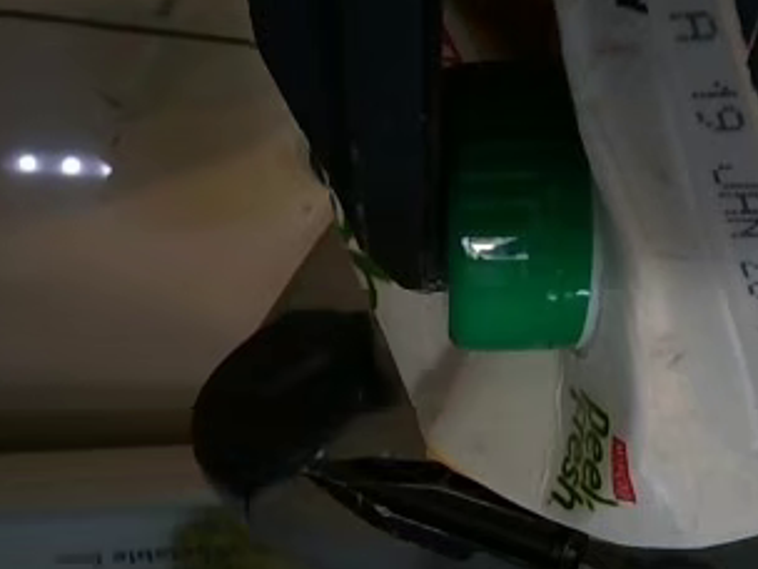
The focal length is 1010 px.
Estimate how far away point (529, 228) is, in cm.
8.3
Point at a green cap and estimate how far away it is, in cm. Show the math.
Position in the image: (514, 245)
Edges: (517, 63), (522, 350)
Apparent size = √((522 - 517)² + (350 - 63)²) = 287 px
Real size ≈ 2.5 cm
Distance = focal length × real size / apparent size = 1010 × 2.5 / 287 = 8.8 cm
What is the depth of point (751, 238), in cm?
7.3
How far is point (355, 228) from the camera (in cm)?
9.1
